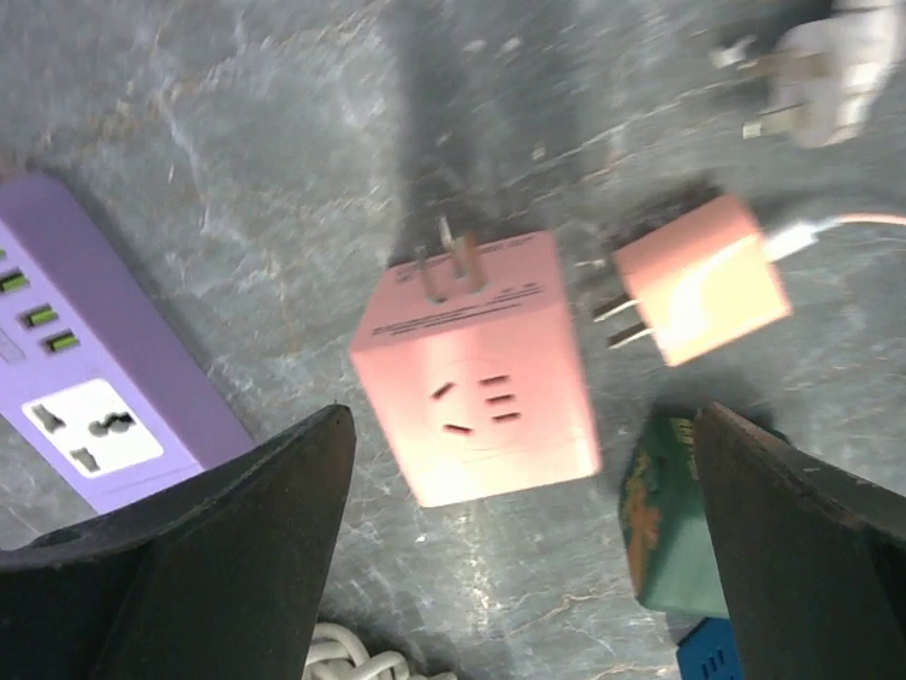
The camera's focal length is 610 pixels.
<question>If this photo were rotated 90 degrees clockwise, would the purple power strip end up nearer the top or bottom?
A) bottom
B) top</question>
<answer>B) top</answer>
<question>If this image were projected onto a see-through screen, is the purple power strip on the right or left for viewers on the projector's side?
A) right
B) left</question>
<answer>B) left</answer>
